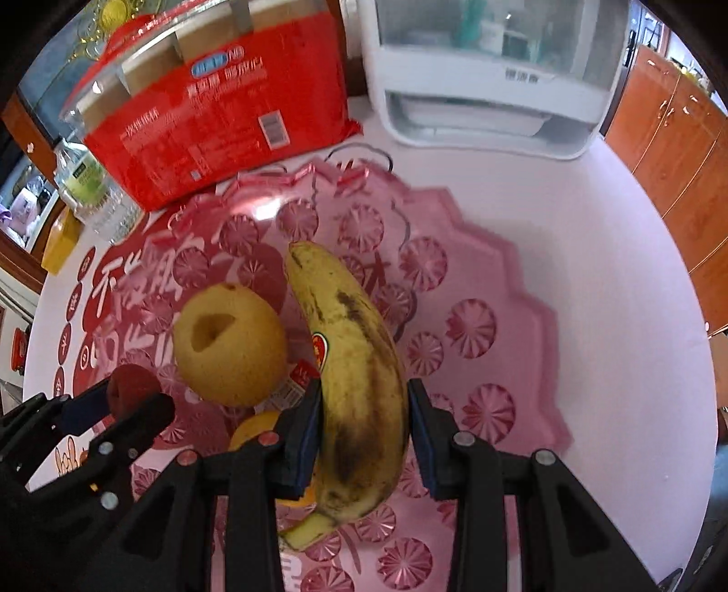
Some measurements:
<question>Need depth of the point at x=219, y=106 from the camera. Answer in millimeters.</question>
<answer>172</answer>
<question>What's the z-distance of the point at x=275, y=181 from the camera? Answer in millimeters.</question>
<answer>155</answer>
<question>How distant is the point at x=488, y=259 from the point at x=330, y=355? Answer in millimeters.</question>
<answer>84</answer>
